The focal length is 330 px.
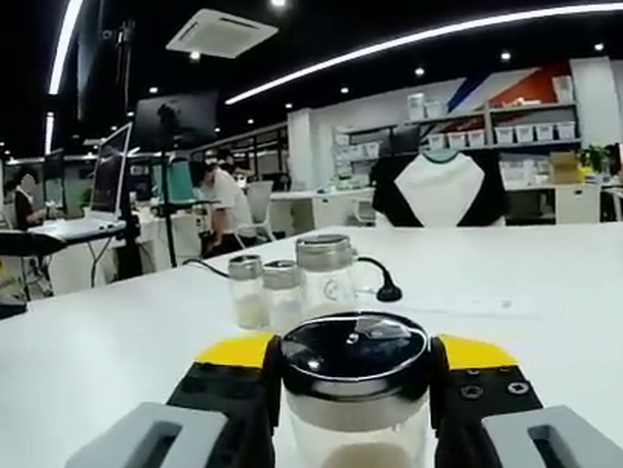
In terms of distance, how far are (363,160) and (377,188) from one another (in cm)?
451.9

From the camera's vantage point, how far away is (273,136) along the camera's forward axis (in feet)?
18.696

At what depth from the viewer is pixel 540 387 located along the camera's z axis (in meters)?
0.195

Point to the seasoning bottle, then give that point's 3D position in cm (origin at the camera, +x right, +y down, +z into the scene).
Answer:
(356, 439), at (1.2, 7.1, 9.4)

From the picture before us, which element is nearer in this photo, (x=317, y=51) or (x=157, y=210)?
(x=157, y=210)

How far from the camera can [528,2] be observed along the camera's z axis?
7.899 feet

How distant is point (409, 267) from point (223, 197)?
6.804 ft

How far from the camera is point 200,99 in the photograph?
6.503ft

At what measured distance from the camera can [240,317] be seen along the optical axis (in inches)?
16.06

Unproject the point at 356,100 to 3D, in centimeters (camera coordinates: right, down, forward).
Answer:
(76.7, -237.4, 542.1)

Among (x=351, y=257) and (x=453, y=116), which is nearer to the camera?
(x=351, y=257)

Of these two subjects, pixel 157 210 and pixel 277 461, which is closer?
pixel 277 461

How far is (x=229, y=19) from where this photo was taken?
8.070 feet

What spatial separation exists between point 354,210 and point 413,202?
2.601 meters

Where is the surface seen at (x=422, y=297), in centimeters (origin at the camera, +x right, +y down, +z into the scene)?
(15.7, 9.6, 44.6)

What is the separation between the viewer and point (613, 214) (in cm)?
174.1

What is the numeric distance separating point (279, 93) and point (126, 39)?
4972 millimetres

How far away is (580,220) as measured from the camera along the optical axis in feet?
6.144
